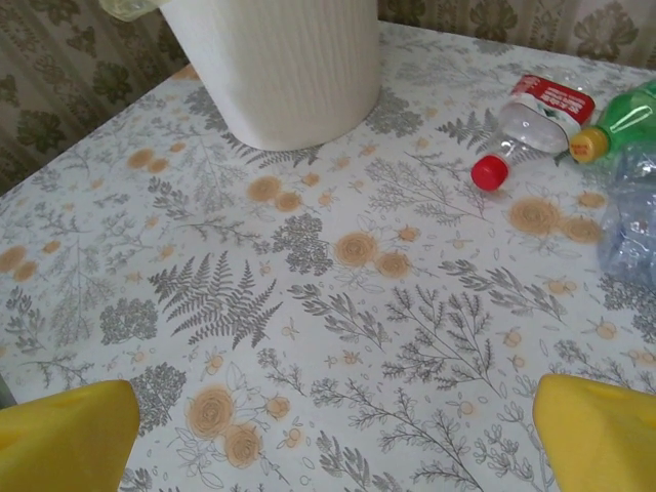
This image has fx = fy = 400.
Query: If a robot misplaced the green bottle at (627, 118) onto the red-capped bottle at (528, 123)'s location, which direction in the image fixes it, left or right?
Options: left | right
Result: right
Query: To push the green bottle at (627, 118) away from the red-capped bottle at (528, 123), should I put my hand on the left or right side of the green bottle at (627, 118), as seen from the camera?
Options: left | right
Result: left
